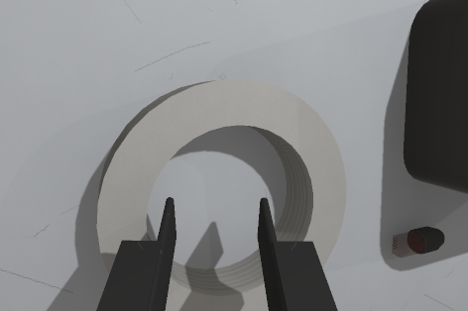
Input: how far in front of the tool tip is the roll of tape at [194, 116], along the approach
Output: 1.0 centimeters forward.
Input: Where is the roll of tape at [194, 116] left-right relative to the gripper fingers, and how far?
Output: It comes to 0.9 centimeters left.
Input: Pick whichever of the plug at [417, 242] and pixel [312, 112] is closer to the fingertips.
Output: Pixel [312, 112] is the closer one.
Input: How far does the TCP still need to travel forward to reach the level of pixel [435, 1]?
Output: About 8.2 centimeters along the axis.
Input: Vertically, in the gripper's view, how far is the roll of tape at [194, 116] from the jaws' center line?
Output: 4.2 centimeters up relative to the gripper axis.
